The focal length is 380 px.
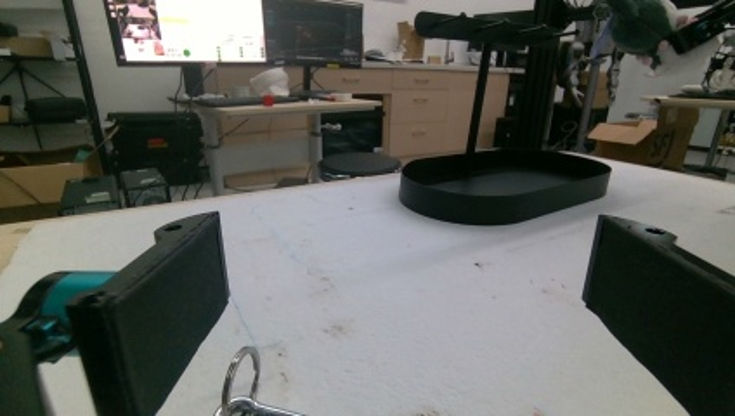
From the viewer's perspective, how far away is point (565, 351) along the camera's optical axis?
197 millimetres

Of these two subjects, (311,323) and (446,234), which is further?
(446,234)

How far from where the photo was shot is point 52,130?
7.823ft

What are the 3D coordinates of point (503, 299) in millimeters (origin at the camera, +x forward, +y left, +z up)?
(242, -88, -59)

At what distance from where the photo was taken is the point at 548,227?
0.356 metres

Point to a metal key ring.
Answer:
[241, 385]

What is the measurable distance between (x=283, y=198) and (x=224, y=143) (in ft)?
6.519

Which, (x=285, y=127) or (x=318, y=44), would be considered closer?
(x=318, y=44)

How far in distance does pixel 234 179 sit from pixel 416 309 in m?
2.456

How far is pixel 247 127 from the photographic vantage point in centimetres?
226.1

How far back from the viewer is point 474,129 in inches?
19.35

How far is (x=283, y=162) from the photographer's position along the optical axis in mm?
2126

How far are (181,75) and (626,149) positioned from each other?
9.533 ft

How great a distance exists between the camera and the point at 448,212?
0.361 m

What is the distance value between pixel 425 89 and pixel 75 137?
2.501 metres

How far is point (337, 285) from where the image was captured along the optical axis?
0.255 metres

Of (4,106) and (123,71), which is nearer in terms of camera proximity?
(4,106)

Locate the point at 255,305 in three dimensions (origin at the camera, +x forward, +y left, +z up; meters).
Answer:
(0.231, 0.069, -0.060)
